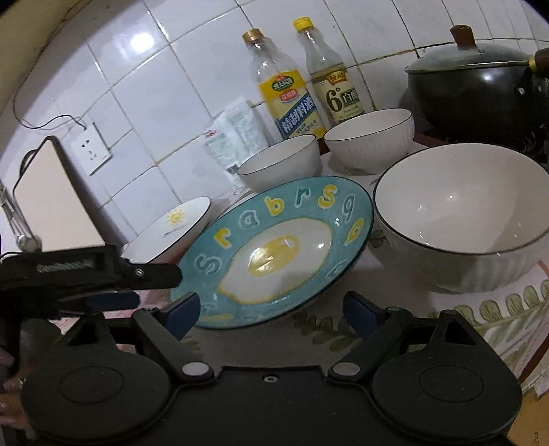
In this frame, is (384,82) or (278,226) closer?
(278,226)

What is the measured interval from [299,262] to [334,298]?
0.171 feet

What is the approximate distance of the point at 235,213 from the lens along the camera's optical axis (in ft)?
1.020

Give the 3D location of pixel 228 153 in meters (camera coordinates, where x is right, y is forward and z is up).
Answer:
(-0.076, 0.436, 0.151)

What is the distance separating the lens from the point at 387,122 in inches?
11.73

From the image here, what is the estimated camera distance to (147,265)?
159 millimetres

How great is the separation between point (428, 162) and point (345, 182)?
0.296ft

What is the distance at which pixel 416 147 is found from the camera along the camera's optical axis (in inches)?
11.60

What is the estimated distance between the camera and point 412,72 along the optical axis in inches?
10.75

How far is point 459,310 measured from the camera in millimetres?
112

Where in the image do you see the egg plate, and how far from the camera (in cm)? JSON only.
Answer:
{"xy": [274, 250], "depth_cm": 24.4}

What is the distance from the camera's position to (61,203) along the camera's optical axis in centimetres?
46.6

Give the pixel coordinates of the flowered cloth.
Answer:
(497, 315)

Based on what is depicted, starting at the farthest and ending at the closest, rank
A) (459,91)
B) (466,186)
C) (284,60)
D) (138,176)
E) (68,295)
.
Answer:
1. (138,176)
2. (284,60)
3. (459,91)
4. (466,186)
5. (68,295)

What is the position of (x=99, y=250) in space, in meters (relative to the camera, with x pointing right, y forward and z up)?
(-0.092, 0.115, -0.006)

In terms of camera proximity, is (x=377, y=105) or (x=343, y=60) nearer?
(x=343, y=60)

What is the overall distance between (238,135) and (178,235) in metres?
0.210

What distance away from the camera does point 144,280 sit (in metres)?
0.156

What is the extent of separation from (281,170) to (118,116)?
0.394 metres
